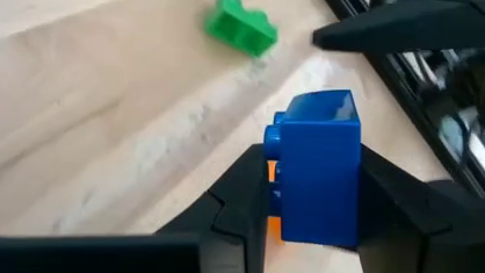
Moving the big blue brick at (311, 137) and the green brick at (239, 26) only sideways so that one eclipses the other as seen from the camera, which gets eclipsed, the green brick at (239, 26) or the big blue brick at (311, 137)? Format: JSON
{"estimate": "the green brick"}
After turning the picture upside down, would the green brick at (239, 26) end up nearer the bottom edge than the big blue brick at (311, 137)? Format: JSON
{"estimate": "yes"}
